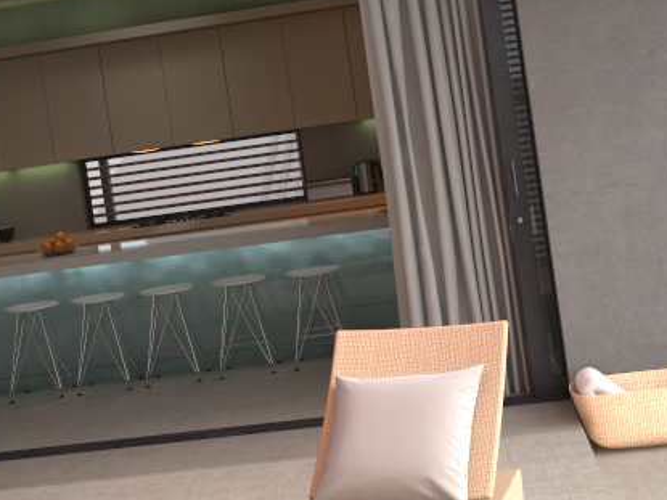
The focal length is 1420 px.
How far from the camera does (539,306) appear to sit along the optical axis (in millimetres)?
7646

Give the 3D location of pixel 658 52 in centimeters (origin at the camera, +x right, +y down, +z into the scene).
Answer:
(163, -100, 725)

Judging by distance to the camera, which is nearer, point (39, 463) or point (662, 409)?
point (662, 409)

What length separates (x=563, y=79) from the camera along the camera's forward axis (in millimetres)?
7302

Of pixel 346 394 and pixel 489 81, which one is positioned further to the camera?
pixel 489 81

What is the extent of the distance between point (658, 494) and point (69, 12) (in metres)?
7.63

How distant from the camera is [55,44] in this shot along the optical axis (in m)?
11.7

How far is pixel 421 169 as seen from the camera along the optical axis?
791 centimetres

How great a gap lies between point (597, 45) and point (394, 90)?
1.16 metres

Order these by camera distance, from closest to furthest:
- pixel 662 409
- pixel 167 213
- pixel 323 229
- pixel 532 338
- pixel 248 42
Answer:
pixel 662 409
pixel 532 338
pixel 323 229
pixel 248 42
pixel 167 213

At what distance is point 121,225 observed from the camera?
12.4 metres

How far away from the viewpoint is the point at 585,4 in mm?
7249

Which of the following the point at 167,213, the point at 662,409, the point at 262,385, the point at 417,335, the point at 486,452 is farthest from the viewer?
the point at 167,213

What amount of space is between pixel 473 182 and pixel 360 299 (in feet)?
7.44

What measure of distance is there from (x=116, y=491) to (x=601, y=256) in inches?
107

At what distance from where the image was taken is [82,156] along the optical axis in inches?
473

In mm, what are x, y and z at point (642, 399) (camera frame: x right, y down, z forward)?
(1467, 707, 7013)

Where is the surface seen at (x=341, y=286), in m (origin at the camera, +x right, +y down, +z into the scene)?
(0.05, 0.25, 9.85)

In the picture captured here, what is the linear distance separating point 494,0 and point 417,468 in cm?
323

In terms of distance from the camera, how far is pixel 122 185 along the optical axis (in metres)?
12.6

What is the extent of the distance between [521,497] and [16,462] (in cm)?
352

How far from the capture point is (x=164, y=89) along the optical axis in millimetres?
11893

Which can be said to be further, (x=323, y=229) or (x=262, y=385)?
(x=323, y=229)
